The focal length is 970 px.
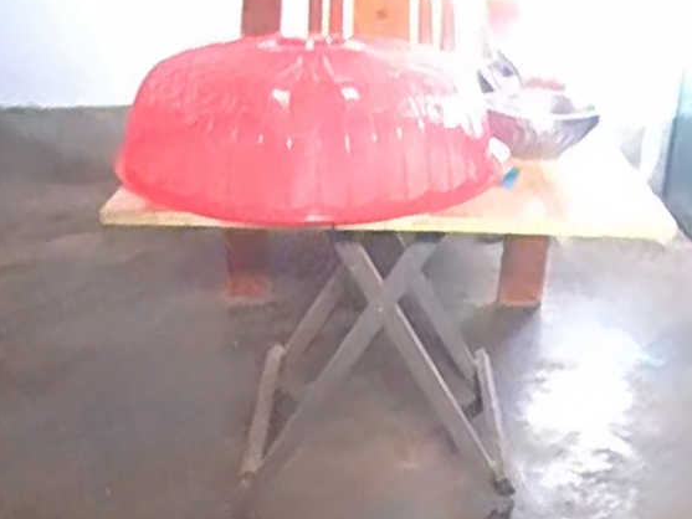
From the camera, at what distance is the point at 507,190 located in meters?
1.225

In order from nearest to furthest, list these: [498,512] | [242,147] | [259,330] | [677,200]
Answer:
[242,147], [498,512], [259,330], [677,200]

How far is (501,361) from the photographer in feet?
5.602

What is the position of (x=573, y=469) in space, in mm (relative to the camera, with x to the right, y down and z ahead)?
(355, 329, 1510)

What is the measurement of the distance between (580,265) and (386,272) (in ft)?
3.006

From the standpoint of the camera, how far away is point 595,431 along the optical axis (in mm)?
1592

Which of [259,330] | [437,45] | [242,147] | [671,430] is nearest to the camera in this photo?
[242,147]

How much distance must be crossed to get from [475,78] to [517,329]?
58.4 cm

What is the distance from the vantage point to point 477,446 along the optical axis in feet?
4.769

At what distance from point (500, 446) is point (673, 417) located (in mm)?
364

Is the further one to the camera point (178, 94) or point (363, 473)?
point (363, 473)

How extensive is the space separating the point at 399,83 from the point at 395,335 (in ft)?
1.203

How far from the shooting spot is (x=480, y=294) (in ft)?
6.305

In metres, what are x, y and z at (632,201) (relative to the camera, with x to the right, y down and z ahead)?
(0.394, -0.079, 1.332)

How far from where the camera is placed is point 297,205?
1.109 meters

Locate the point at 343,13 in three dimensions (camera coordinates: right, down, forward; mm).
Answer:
(-5, -518, 2040)

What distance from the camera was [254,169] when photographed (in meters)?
1.093

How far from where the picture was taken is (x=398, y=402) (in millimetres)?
1441

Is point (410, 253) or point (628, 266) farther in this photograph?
point (628, 266)

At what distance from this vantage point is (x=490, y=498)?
4.660 ft

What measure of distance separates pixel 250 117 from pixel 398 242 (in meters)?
0.259

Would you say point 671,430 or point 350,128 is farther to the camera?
point 671,430

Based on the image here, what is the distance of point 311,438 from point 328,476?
0.195 ft
